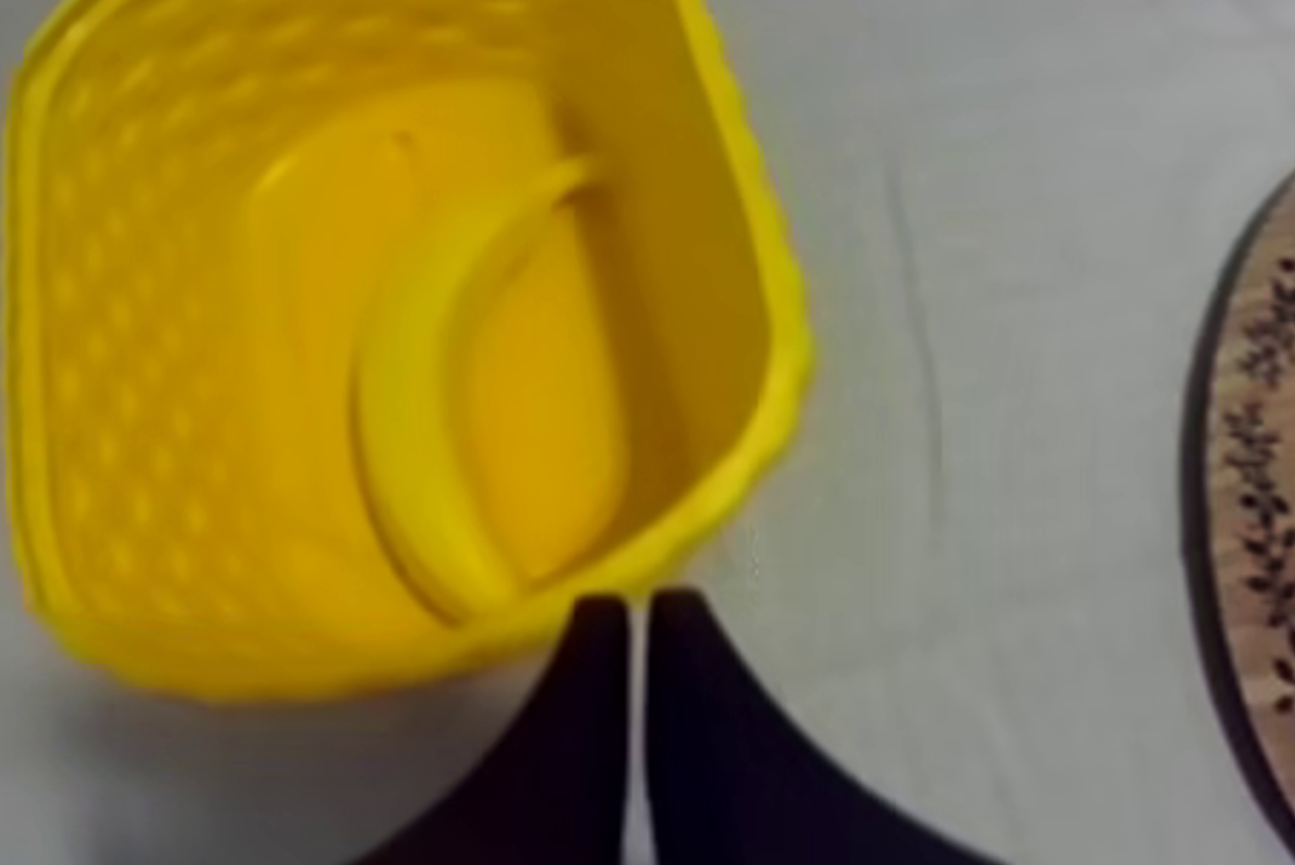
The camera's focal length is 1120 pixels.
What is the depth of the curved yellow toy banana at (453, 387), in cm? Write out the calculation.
Physical span ≈ 12.8 cm
Edge pixels: (421, 590), (484, 199)
Span in pixels = √((484 − 421)² + (590 − 199)²) = 396 px
Distance from the camera = focal length × physical span ÷ span in pixels = 1120 × 12.8 ÷ 396 = 36.2 cm
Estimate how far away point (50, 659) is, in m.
0.335
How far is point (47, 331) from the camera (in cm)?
27.1
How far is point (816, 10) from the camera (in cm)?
38.7
